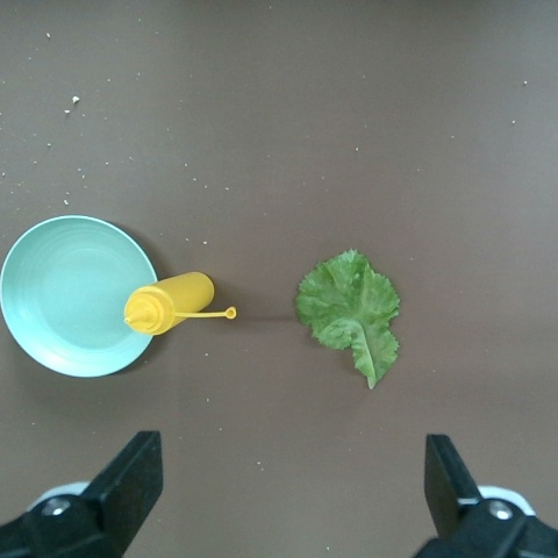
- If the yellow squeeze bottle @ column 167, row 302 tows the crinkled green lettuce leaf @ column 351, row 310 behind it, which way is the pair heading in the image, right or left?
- left
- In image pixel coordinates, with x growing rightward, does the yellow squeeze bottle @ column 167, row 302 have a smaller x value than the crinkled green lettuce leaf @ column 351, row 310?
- yes
